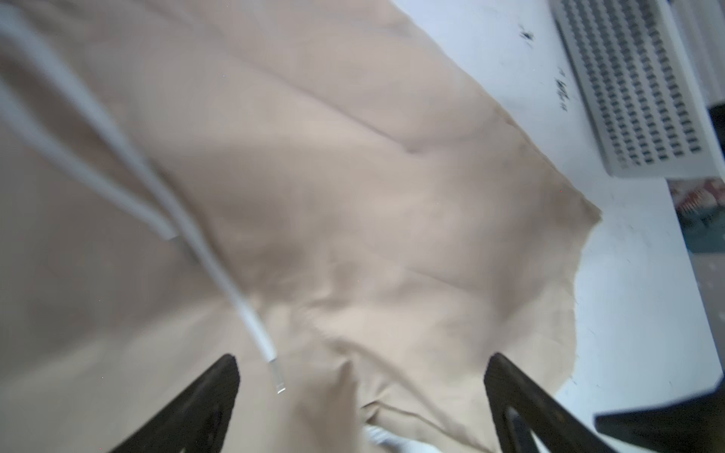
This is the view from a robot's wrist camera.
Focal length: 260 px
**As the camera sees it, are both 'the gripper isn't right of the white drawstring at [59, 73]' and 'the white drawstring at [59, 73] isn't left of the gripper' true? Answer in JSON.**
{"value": "no"}

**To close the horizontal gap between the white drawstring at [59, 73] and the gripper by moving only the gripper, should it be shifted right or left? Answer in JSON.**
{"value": "left"}

